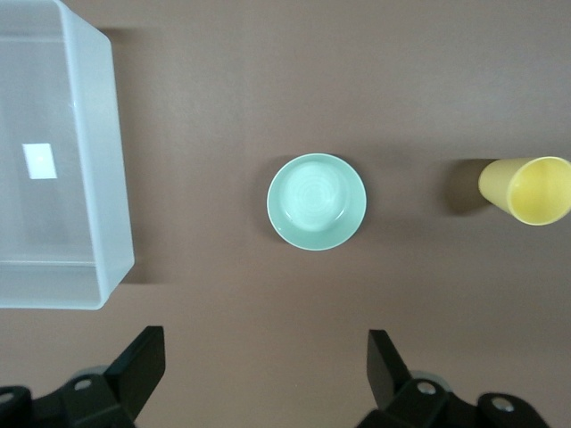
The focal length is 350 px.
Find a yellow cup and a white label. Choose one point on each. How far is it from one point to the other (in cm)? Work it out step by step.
Yellow cup: at (530, 187), depth ≈ 41.6 cm
White label: at (38, 155), depth ≈ 44.7 cm
Gap across the image ≈ 62.2 cm
Depth gap = 44.7 - 41.6 = 3.1 cm
Straight-line distance = √(gap across the image² + depth gap²) = √(62.2² + 3.1²) = 62.3 cm
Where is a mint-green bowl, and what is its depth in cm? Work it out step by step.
Pixel: (316, 193)
Edges: (281, 236), (351, 167)
Span in the image = √((351 - 281)² + (236 - 167)²) = 98 px
Actual span ≈ 12.5 cm
Depth = focal length · actual span / span in the image = 350 · 12.5 / 98 = 44.6 cm
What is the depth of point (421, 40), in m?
0.41
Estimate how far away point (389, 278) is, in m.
0.49
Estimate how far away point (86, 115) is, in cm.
35.7
